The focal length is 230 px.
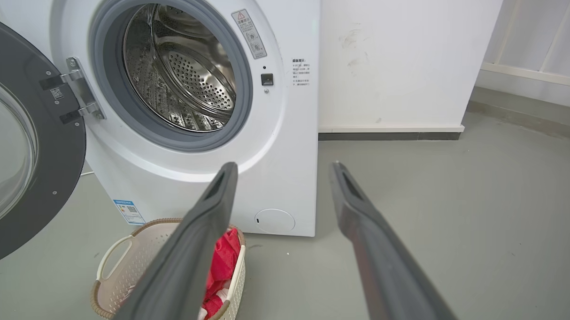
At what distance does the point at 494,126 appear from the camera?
1194 millimetres

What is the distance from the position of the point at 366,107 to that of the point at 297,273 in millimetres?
777

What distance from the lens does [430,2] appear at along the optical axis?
2.688 ft

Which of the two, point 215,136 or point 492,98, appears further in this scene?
point 492,98

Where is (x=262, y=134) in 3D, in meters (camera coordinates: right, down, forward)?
(-0.052, -0.057, 0.510)

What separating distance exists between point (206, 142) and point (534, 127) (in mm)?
1620

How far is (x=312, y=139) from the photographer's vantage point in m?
0.482

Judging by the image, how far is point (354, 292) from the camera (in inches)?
22.89

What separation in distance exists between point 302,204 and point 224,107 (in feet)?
1.688

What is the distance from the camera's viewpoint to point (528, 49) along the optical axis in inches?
46.97

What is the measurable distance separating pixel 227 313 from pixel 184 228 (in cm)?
45.7

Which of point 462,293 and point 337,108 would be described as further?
point 337,108

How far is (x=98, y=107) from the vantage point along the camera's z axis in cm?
51.4

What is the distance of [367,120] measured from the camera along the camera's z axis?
1.098m

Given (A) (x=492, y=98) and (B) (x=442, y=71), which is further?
(A) (x=492, y=98)

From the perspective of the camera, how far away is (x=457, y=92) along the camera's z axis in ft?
3.250

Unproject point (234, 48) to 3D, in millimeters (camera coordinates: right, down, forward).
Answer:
(-93, -203, 412)

